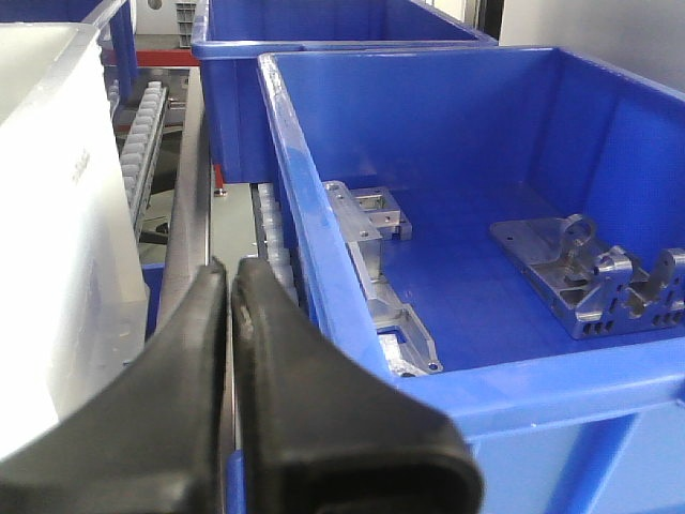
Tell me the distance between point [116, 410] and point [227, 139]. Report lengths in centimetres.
Looks like 53.5 centimetres.
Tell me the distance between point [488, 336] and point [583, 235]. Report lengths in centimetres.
Looks like 14.2 centimetres.
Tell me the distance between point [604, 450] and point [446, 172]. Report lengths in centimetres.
Looks like 42.3 centimetres.
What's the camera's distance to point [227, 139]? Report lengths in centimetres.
Looks like 57.6 centimetres.
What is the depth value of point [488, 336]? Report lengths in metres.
The depth is 0.400 metres.
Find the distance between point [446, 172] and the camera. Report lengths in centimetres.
Depth: 59.8 centimetres.
